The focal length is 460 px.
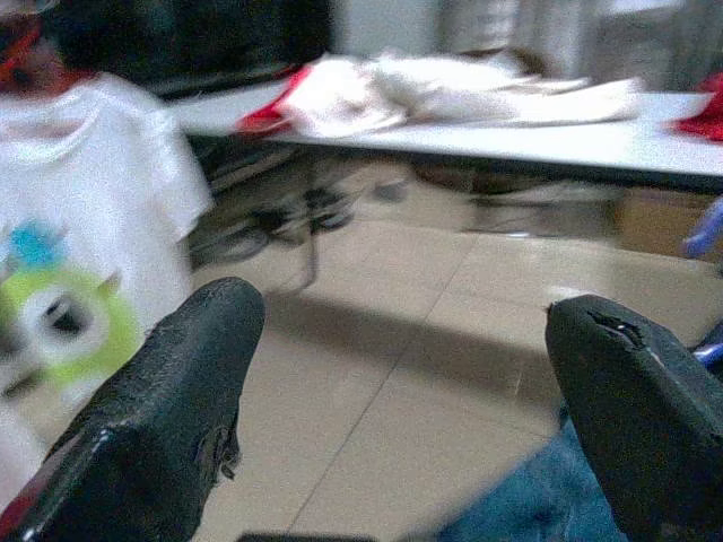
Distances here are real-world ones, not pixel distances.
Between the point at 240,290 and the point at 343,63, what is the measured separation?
87.4 centimetres

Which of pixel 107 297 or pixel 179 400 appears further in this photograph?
pixel 107 297

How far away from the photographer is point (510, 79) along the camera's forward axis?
0.923m

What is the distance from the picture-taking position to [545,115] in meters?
0.800

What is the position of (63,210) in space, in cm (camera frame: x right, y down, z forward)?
(-49.4, -10.4, 75.3)

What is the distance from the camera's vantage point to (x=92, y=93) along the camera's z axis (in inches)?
28.32

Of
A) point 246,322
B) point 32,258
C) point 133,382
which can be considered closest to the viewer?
point 133,382

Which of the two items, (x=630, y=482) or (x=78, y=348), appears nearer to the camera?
(x=630, y=482)

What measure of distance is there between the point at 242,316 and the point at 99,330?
90.2 centimetres

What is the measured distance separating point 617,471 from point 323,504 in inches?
36.79

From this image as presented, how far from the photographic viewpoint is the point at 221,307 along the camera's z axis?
0.273 ft

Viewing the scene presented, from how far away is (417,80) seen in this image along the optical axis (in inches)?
31.31

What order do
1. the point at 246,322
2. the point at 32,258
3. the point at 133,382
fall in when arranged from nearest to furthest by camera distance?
the point at 133,382
the point at 246,322
the point at 32,258

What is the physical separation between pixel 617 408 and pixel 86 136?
2.804 feet

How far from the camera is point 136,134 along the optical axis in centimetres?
76.7

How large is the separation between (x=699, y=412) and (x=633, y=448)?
0.014m

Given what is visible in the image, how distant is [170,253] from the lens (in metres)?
0.887

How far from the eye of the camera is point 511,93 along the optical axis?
0.879 m

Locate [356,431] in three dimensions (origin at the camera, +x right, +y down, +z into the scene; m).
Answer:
(-0.014, 0.364, 1.049)

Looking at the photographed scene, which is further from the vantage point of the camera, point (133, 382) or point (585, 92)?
point (585, 92)

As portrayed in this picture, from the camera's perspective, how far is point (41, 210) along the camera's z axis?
0.740m

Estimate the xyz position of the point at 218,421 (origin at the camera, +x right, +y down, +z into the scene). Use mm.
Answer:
(-24, 24, 75)

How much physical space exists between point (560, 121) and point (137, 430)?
0.872 metres
